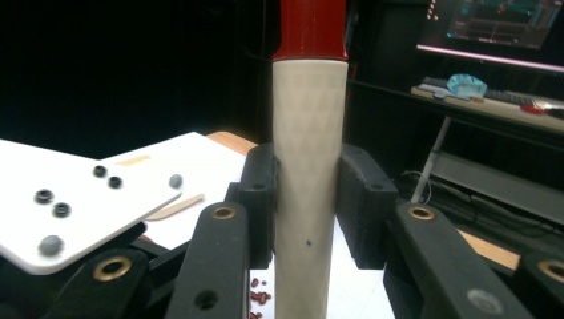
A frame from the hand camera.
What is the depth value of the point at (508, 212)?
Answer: 1725mm
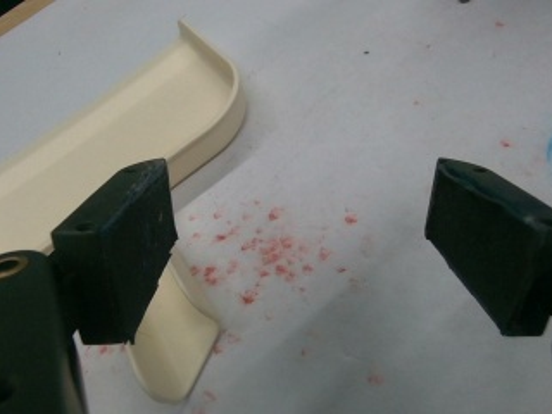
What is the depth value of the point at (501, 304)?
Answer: 81mm
